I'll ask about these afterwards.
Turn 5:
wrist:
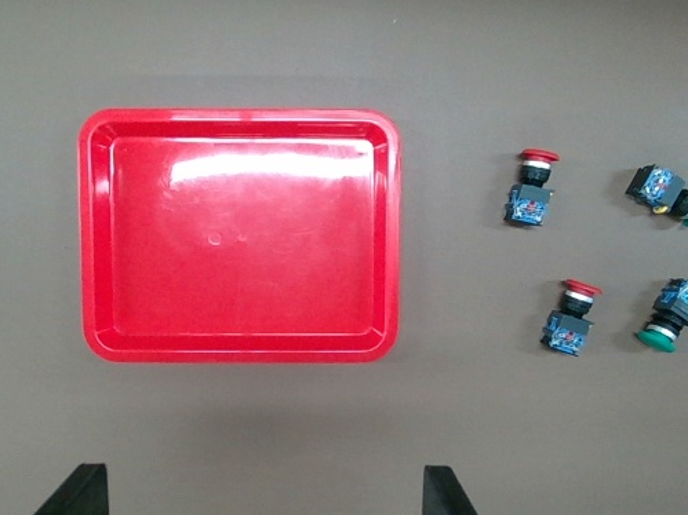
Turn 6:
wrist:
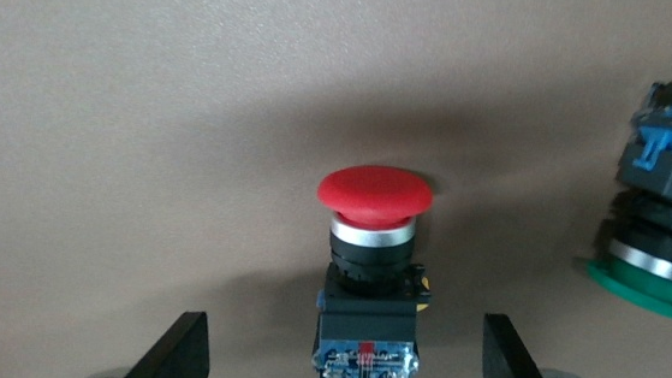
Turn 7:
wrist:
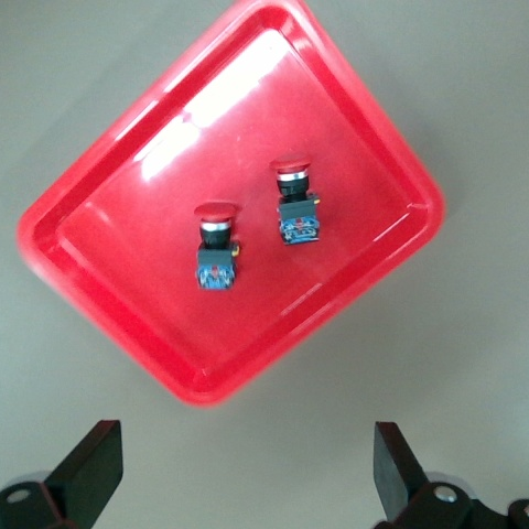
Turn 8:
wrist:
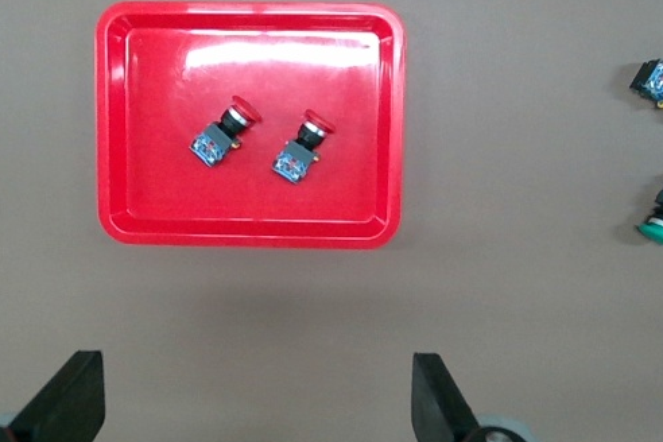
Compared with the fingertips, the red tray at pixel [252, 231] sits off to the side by 35 mm to the left.
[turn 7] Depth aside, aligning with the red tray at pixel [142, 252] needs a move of 122 mm to the left and 56 mm up.
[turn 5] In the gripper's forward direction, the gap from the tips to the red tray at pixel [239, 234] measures 423 mm.
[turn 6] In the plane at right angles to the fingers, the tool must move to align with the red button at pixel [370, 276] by 9 mm to the right and 21 mm up.
